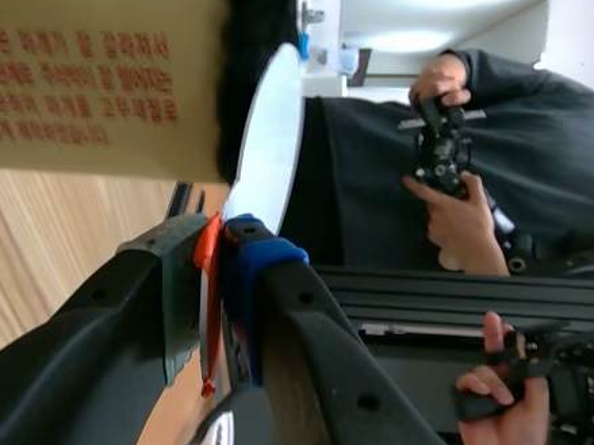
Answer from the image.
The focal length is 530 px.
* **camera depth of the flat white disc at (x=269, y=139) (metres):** 0.156
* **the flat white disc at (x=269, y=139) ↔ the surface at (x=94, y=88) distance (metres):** 0.051
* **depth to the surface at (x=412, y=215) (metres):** 0.898
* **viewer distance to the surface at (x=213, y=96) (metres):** 0.138
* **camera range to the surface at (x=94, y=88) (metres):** 0.139
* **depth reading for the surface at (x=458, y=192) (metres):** 0.824
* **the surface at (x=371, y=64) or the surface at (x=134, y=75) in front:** surface at (x=134, y=75)
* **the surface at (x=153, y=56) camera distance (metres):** 0.131
